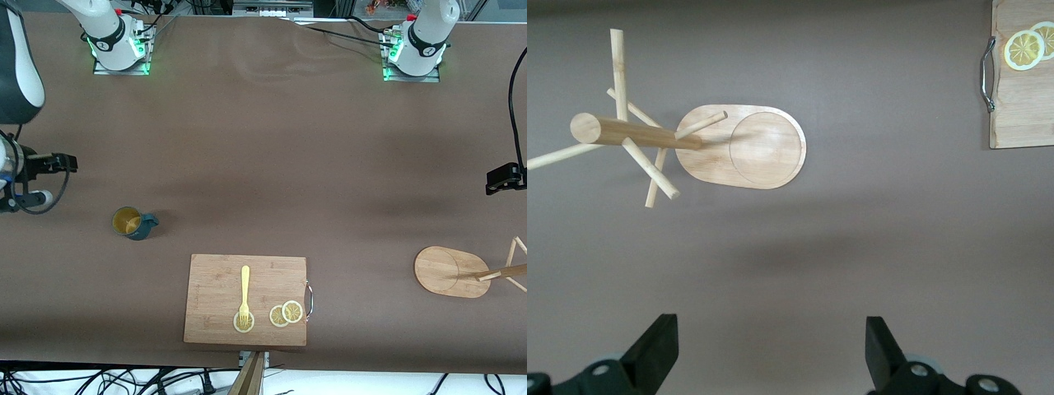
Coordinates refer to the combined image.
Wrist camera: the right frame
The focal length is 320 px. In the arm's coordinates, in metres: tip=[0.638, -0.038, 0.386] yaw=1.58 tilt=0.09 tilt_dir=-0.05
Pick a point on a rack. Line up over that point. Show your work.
Rack: pixel (750, 146)
Going straight down, the gripper lands at: (788, 197)
Gap right in the picture ≈ -0.061 m
Gap up in the picture ≈ 0.088 m
Picture right, in the arm's axes = (cos(yaw), sin(yaw)) = (cos(1.58), sin(1.58)) = (-0.009, 1.000)
Picture up, in the arm's axes = (-sin(yaw), cos(yaw)) = (-1.000, -0.009)
Move = gap right × picture right + gap up × picture up = -0.061 × (-0.009, 1.000) + 0.088 × (-1.000, -0.009) = (-0.087, -0.062) m
New position = tip + move = (0.638, -0.038) + (-0.087, -0.062) = (0.551, -0.100) m
Length of the move = √((-0.087)² + (-0.062)²) = 0.107 m
Lined up already (within 0.02 m)? 0.107 ≥ 0.02, so no
